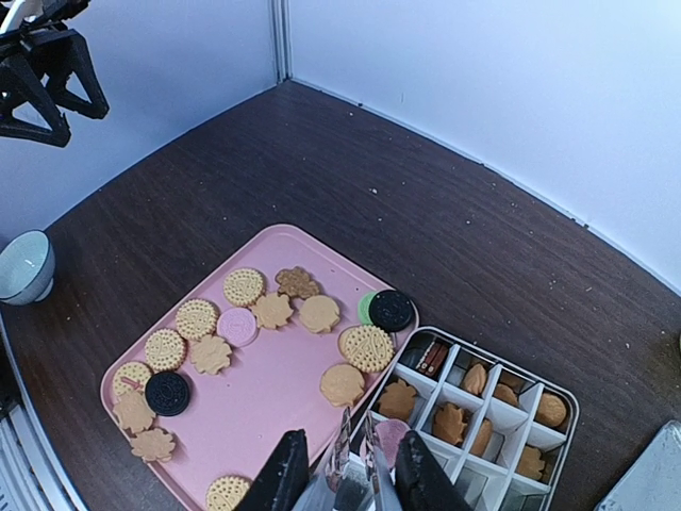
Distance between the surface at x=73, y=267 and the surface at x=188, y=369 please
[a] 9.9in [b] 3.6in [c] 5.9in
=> [a]
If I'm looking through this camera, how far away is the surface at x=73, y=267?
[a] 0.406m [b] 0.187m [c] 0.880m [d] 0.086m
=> [a]
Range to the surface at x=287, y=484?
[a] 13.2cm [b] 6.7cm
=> [b]
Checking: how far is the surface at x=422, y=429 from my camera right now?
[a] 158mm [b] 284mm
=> [b]
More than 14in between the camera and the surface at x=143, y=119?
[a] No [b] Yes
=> [b]
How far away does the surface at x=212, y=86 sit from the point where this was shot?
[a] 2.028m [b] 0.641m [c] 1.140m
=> [b]
